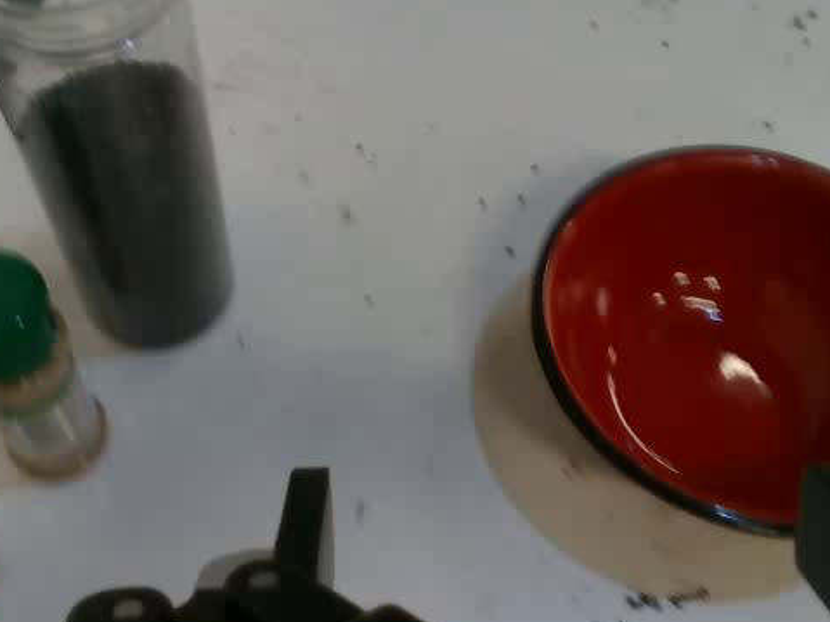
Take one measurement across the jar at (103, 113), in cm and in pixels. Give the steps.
Actual size ~ 5.9 cm
Edges: (15, 134), (202, 91)
Size in pixels = sqrt((202 - 15)**2 + (134 - 91)**2) = 192 px
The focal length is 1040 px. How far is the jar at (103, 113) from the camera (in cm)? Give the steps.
Distance = focal length * actual size / size in pixels = 1040 * 5.9 / 192 = 32.0 cm
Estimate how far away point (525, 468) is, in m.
0.401
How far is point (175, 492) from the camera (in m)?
0.395
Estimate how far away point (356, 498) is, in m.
0.394
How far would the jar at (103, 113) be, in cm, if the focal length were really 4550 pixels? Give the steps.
Distance = focal length * actual size / size in pixels = 4550 * 5.9 / 192 = 139.8 cm
